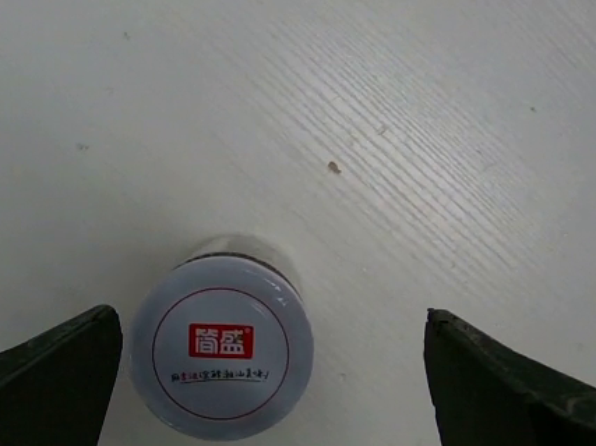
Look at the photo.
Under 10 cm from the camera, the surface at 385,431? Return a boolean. False
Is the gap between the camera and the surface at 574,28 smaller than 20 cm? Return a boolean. False
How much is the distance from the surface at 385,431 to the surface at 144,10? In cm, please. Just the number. 23.8
